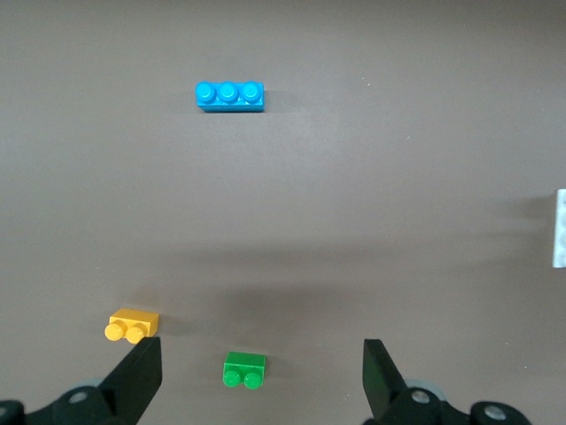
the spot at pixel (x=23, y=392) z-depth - 57 centimetres
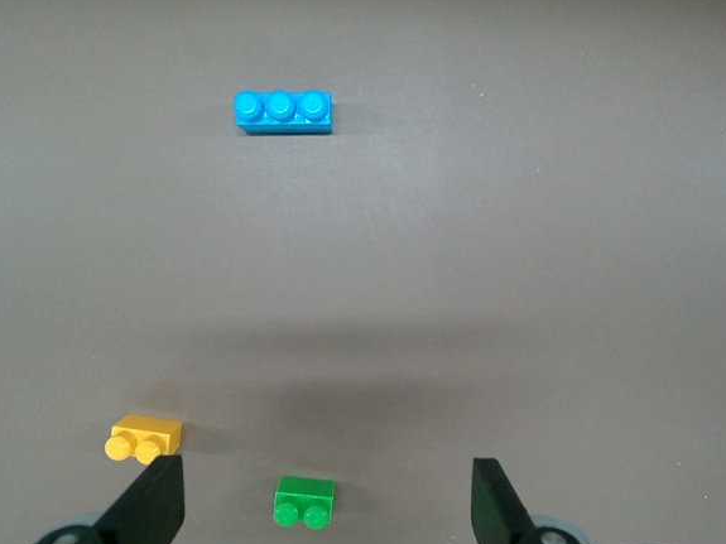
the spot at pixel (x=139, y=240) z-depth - 54 centimetres
